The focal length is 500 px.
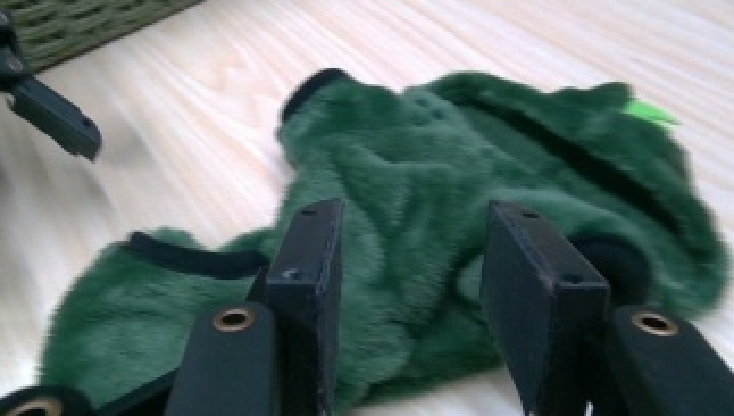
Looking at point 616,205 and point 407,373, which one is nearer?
point 407,373

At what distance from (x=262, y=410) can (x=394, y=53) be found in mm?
267

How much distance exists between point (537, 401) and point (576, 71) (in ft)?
0.784

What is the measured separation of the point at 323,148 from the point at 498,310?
0.410 feet

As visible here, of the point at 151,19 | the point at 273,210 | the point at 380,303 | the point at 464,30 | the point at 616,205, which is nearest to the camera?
the point at 380,303

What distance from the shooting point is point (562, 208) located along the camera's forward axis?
0.466 feet

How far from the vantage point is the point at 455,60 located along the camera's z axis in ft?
0.938

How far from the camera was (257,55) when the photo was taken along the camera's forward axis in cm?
30.3

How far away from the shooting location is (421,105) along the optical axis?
0.711ft

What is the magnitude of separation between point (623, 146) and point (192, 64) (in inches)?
9.64

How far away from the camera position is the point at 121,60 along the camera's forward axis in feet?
1.025

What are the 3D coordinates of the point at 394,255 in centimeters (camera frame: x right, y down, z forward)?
(0.9, 1.6, 16.8)

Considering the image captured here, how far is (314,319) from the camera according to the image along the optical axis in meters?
0.073

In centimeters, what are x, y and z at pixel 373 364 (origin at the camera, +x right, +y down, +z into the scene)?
(0.2, 5.0, 15.8)

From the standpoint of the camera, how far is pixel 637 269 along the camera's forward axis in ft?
0.420

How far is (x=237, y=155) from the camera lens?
253 mm

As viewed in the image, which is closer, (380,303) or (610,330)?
(610,330)

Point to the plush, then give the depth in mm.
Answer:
[407,157], 196 mm
